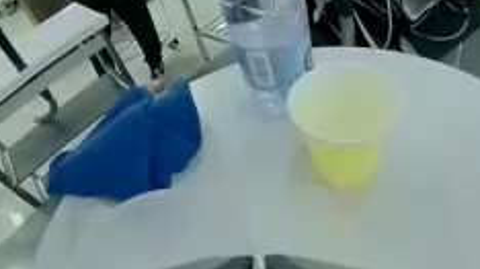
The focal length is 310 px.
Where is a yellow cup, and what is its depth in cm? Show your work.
Pixel: (339, 105)
Endpoints: (306, 143), (394, 98)
Span in the image = √((394 - 306)² + (143 - 98)²) = 99 px
Actual span ≈ 6.3 cm
Depth = focal length · actual span / span in the image = 310 · 6.3 / 99 = 19.7 cm
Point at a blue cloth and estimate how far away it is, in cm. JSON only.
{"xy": [148, 138], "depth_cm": 25.1}
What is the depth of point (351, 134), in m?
0.186
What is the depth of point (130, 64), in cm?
215.6
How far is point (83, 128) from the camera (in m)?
1.176
